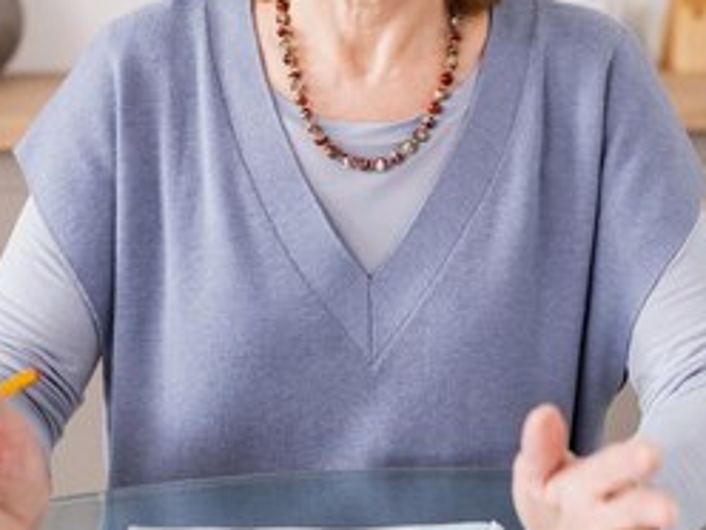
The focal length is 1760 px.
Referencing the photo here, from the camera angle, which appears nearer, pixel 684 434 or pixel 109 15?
pixel 684 434

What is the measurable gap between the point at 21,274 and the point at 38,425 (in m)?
0.14

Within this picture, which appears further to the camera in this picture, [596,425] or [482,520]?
[596,425]

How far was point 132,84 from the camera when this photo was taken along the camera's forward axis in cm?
149

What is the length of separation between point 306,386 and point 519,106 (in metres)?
0.30

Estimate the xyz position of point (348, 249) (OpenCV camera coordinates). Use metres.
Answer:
(0.00, -0.01, 1.45)

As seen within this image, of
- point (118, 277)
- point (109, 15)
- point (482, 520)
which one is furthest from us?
point (109, 15)

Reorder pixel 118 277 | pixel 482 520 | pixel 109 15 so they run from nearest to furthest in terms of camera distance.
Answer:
1. pixel 482 520
2. pixel 118 277
3. pixel 109 15

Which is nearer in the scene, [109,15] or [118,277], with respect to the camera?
[118,277]

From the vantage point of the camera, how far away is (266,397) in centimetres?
146

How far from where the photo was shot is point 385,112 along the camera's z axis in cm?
152

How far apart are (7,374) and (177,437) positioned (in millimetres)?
170

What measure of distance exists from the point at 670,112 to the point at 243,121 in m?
0.38

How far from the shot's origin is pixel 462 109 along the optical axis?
1.51 metres

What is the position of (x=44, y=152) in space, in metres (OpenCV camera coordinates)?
(-0.26, -0.10, 1.48)

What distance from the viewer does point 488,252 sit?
57.3 inches

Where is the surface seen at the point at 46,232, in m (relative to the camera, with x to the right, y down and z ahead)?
(-0.25, -0.03, 1.46)

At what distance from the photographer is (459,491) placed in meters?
1.33

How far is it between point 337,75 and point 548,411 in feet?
1.67

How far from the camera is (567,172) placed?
1498 millimetres

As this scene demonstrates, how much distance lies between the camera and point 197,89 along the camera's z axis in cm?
150

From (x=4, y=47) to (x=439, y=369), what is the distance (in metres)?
1.62

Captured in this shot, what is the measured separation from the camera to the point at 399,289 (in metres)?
1.44
